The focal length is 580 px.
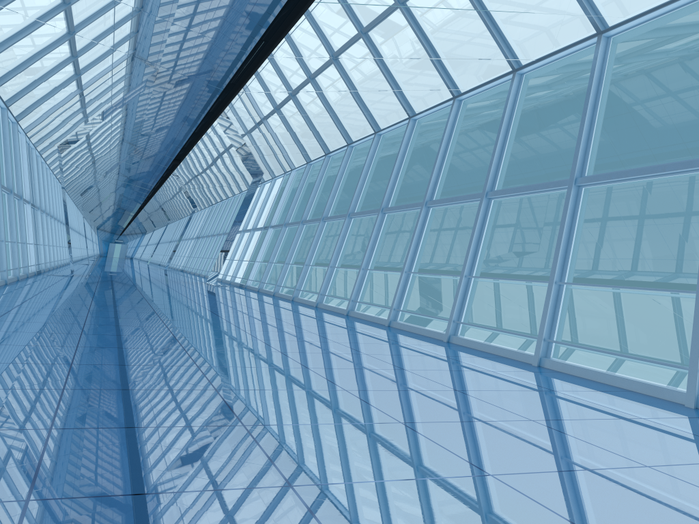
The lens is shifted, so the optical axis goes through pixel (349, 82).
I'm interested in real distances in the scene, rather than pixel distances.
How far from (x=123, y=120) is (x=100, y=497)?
1232cm

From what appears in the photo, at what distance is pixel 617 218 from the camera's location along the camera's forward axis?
46930mm

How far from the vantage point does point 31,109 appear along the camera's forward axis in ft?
50.4

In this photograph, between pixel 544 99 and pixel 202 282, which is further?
pixel 544 99

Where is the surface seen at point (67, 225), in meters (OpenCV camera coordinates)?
(-10.21, 5.20, 20.95)

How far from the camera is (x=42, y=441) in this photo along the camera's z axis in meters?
2.79

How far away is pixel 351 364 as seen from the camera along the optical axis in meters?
5.80

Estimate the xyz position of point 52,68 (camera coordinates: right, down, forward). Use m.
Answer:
(-5.67, -0.26, 11.04)

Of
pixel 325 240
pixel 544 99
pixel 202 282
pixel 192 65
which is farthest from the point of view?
pixel 544 99

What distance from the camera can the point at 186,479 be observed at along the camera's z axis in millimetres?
2441

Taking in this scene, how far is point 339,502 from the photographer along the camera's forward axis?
2331 mm

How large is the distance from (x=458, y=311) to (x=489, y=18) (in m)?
4.46

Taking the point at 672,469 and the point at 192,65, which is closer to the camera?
the point at 672,469

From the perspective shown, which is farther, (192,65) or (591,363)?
(591,363)

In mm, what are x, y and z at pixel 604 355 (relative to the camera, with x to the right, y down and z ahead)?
(18997, 20361, 43062)

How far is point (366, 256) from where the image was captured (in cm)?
1253

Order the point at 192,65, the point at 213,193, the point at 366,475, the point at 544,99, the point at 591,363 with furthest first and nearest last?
the point at 544,99
the point at 591,363
the point at 213,193
the point at 192,65
the point at 366,475

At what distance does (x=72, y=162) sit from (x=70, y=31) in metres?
16.8

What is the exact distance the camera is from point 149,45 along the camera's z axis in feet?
27.9

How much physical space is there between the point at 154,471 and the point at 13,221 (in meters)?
15.4

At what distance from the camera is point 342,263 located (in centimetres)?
3161

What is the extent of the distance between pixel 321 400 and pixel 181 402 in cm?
99

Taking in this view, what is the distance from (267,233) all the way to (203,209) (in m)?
19.7
